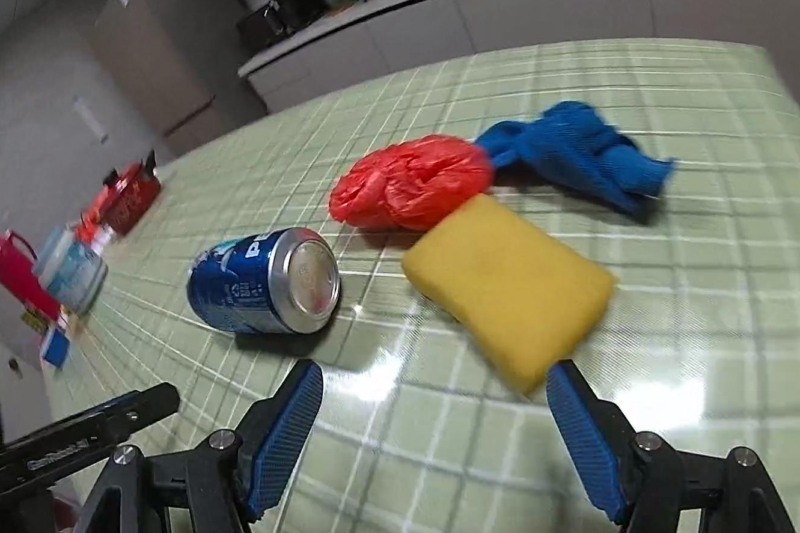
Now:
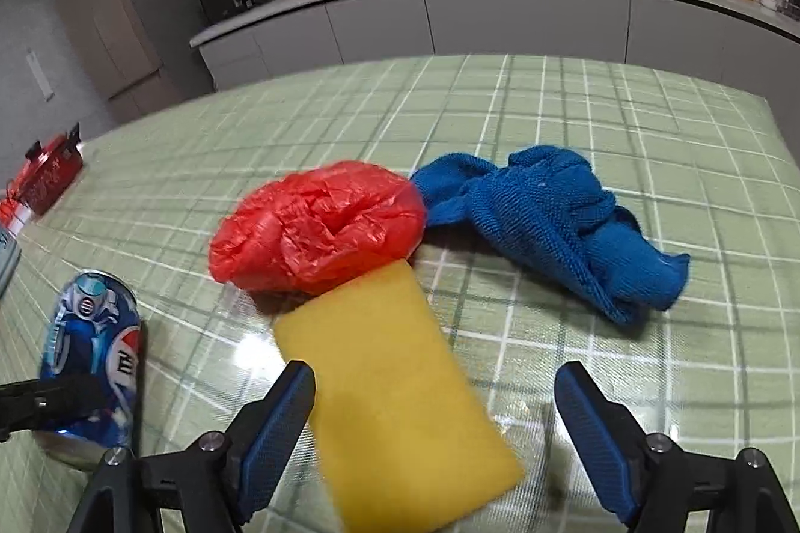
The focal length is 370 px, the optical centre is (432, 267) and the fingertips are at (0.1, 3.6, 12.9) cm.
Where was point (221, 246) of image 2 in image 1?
[339, 194]
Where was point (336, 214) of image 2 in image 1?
[425, 169]
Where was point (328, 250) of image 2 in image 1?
[420, 194]
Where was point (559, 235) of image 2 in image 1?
[581, 157]
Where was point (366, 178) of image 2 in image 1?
[446, 145]
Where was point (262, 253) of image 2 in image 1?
[371, 197]
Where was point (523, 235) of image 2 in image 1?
[554, 159]
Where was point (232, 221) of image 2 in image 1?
[348, 177]
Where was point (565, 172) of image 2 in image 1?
[578, 114]
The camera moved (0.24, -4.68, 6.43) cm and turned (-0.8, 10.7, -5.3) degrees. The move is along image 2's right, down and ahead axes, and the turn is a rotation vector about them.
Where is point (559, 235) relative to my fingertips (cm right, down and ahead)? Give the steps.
In image 1: (581, 157)
Lens distortion: too large to triangulate
Depth ≈ 13.5 cm
Right of the camera ≈ 4.9 cm
Down from the camera ≈ -1.2 cm
From the fingertips = (right, down, depth) − fingertips = (4.9, -1.2, 13.5) − (0.1, 3.6, 12.9) = (4.8, -4.8, 0.6) cm
Would the fingertips close on that exact spot? no
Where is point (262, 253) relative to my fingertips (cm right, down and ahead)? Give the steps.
In image 1: (371, 197)
Lens distortion: small
With the camera's turn undone = (371, 197) rotated by (0.8, -10.7, 5.3) degrees = (304, 179)
Disparity in y = 179 − 253 = -74 px
Pixels from centre = 179 − 267 = -88 px
Depth = (focal length × move down − pixels from centre × move ahead) ÷ disparity = (370 × (-4.68) − (-88) × 6.43) ÷ (-74) = (-1731.6 − (-565.84)) ÷ (-74) = -1165.76 ÷ (-74) = 15.8 cm
Right of the camera ≈ -7.8 cm
Down from the camera ≈ -0.6 cm
From the fingertips = (right, down, depth) − fingertips = (-7.8, -0.6, 15.8) − (0.1, 3.6, 12.9) = (-7.9, -4.2, 2.9) cm
Would the fingertips close on that exact spot? no
